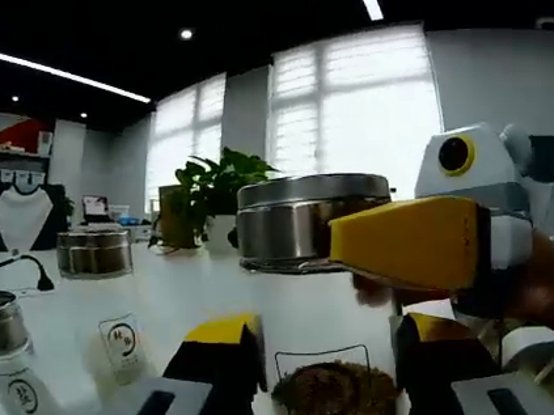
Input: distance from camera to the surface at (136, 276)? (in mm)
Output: Estimated at 543 mm.
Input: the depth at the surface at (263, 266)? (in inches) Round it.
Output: I'd estimate 3 in.
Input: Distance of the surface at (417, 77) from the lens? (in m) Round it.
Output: Depth: 2.05 m.
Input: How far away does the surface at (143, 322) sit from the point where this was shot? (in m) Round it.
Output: It's roughly 0.30 m from the lens.
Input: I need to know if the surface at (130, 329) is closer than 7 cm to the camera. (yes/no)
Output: no
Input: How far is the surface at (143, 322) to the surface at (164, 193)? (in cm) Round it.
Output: About 90 cm, straight-line.
